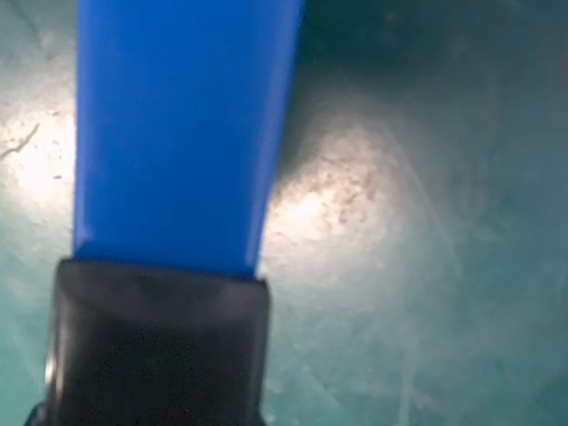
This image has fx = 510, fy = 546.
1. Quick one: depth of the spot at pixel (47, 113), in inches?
Somewhere near 4.2 inches.
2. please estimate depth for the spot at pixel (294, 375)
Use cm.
That's 14.9 centimetres.
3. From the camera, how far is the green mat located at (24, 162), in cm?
11.3 centimetres, roughly.
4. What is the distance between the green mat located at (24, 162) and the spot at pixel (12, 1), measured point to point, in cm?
Approximately 3.7 centimetres.
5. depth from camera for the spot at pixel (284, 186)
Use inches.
I'd say 4.7 inches.
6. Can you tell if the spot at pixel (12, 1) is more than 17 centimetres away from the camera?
no
